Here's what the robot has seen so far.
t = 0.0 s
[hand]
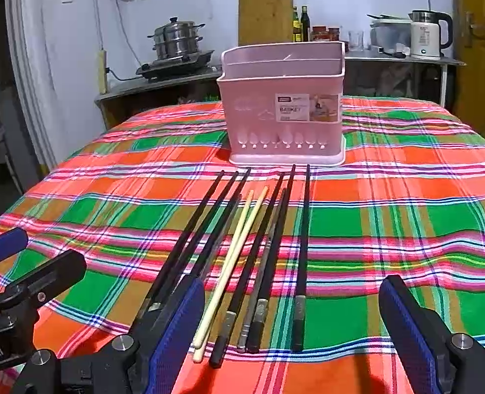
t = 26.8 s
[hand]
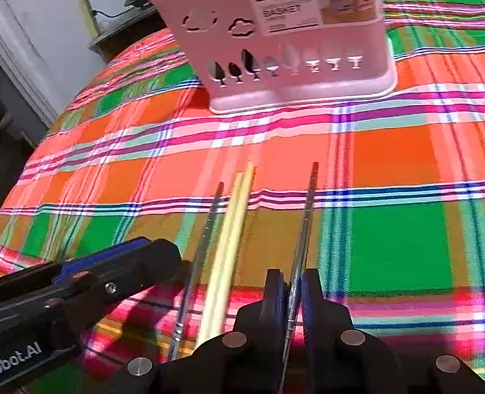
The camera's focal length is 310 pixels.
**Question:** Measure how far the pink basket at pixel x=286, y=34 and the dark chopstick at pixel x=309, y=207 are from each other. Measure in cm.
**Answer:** 10.7

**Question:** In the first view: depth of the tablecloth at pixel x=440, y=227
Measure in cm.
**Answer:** 22.0

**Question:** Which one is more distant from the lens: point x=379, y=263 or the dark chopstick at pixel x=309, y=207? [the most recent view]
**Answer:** dark chopstick at pixel x=309, y=207

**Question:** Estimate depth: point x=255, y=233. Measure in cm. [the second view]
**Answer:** 15.1

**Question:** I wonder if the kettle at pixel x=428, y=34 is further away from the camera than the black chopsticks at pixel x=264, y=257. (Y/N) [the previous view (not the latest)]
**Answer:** Y

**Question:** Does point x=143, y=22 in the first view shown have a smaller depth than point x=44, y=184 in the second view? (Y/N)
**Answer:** N

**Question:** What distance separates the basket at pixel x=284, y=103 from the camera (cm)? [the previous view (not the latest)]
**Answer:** 32.8

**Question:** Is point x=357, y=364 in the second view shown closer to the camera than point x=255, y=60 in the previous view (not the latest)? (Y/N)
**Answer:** Y

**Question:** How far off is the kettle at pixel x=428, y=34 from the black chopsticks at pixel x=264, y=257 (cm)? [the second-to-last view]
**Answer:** 135.0

